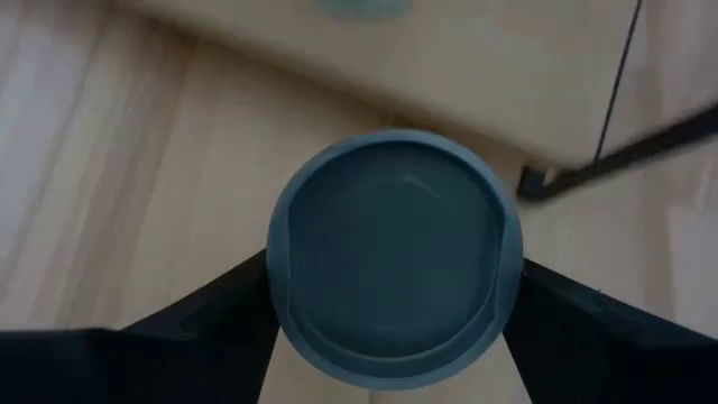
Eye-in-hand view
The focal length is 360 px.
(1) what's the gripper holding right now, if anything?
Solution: a round blue-grey object
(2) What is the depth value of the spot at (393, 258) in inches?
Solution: About 3.9 inches.
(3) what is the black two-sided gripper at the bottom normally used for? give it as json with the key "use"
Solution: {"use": "grasping and holding objects"}
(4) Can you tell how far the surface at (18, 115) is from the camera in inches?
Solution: About 7.0 inches.
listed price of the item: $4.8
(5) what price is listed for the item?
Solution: the listed price is $4.8.
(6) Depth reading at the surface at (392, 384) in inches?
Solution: About 3.9 inches.
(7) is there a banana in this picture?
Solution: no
